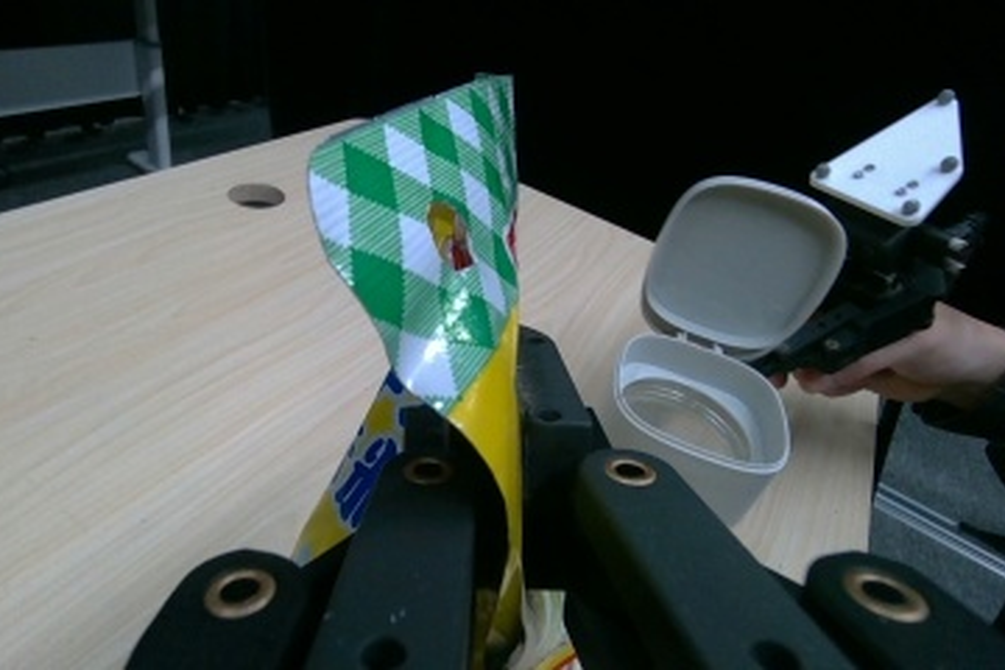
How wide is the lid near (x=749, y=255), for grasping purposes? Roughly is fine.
about 8 cm
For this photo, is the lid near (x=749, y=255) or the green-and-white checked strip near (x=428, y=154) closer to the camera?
the green-and-white checked strip
